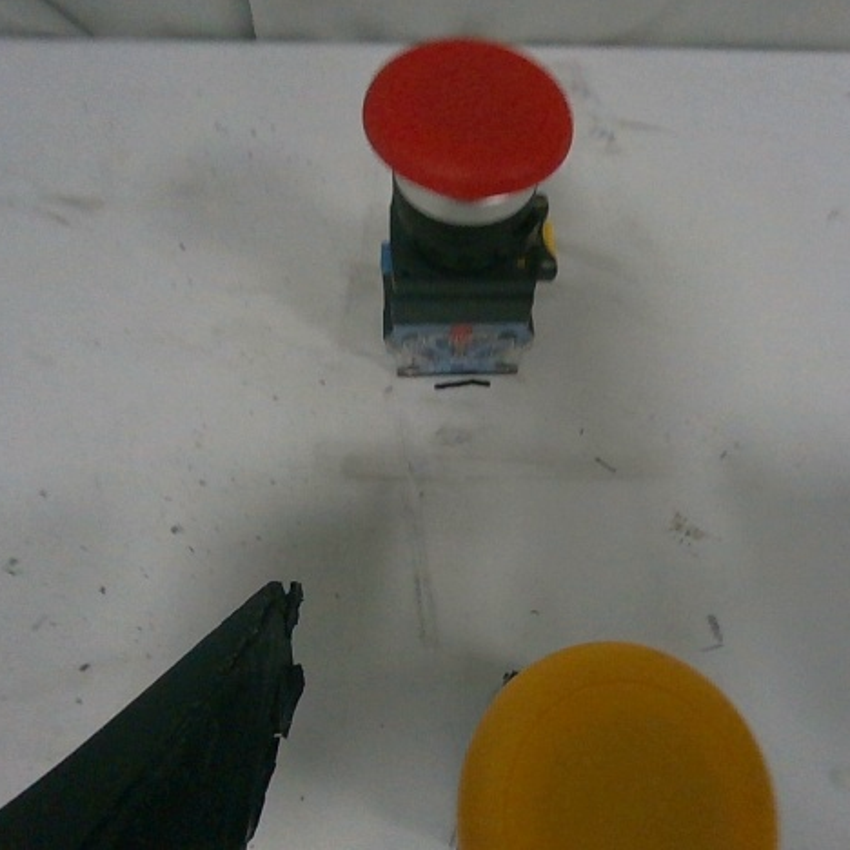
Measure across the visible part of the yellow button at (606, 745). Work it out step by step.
Physical size ≈ 3.5 cm
Opposite edges: (469, 745), (758, 745)
Size in pixels = 758 − 469 = 289 px
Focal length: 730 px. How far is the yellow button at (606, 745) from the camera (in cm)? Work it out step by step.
Distance from the camera = focal length × physical size / size in pixels = 730 × 3.5 / 289 = 8.8 cm
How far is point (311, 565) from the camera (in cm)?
16.7
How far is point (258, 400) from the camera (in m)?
0.184
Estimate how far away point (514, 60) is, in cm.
13.8
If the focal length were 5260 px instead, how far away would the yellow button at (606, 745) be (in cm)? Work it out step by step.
Distance from the camera = focal length × physical size / size in pixels = 5260 × 3.5 / 289 = 63.7 cm
